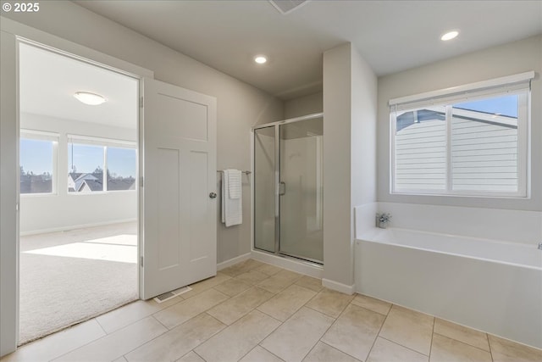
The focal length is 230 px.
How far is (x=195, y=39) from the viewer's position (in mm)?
2244

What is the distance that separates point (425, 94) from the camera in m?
2.67

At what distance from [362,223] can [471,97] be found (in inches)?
70.9

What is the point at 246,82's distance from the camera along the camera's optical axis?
10.7 ft

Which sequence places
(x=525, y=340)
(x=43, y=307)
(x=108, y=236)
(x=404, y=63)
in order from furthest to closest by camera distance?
1. (x=108, y=236)
2. (x=404, y=63)
3. (x=43, y=307)
4. (x=525, y=340)

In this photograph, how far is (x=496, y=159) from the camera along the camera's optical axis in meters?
2.38

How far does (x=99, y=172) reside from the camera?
5.68 meters

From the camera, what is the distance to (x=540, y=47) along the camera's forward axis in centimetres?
212

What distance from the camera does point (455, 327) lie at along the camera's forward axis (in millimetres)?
1789

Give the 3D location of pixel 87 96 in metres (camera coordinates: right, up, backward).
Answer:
(-2.75, 1.27, -3.41)

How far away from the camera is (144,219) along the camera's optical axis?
212 centimetres

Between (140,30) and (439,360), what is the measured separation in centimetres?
347

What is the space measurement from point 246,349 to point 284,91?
129 inches

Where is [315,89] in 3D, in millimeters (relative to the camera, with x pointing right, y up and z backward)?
(683, 1405, -3486)

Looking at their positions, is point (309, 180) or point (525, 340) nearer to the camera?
point (525, 340)

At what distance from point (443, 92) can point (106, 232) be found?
6206 mm

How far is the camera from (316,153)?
9.41 feet

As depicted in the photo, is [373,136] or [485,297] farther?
[373,136]

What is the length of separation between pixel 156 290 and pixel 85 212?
4.47m

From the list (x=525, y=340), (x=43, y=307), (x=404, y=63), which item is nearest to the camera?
(x=525, y=340)

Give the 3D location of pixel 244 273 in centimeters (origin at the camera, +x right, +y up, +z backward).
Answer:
(-33, -114, -280)

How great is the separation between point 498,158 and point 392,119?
113cm

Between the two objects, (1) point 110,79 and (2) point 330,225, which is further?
(1) point 110,79
